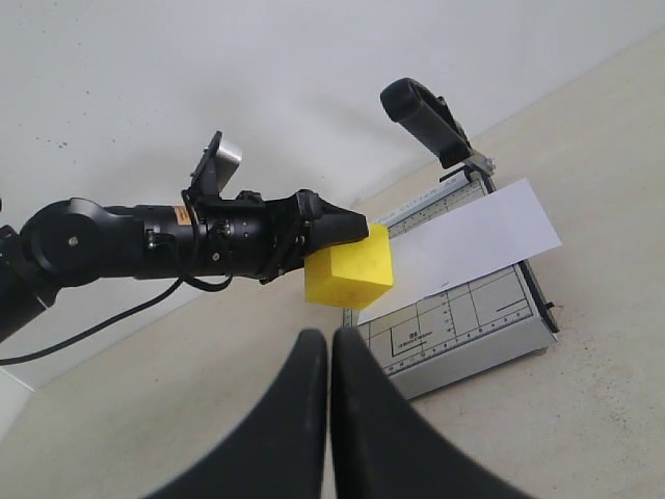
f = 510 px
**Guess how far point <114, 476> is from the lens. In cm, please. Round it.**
65 centimeters

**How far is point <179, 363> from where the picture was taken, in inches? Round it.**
30 inches

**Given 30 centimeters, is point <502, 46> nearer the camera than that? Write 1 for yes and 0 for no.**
0

